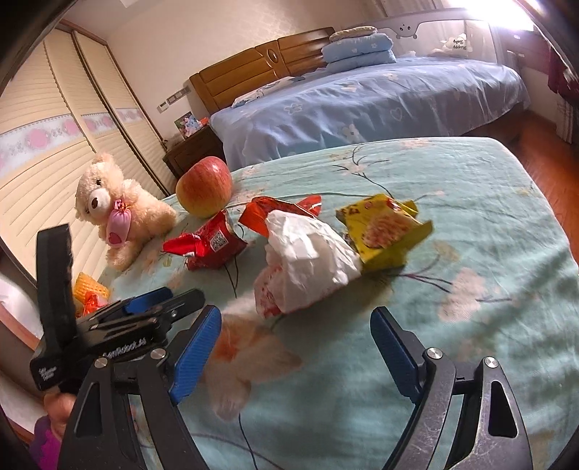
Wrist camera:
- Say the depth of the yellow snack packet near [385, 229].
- approx. 12.3 cm
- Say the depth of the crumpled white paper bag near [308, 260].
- approx. 10.9 cm
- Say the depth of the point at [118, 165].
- approx. 99.0 cm
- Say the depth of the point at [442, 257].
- approx. 13.5 cm
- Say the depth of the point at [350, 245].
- approx. 13.4 cm
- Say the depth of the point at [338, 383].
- approx. 11.1 cm
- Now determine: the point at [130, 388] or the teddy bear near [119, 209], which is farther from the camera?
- the teddy bear near [119, 209]
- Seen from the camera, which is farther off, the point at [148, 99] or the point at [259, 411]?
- the point at [148, 99]
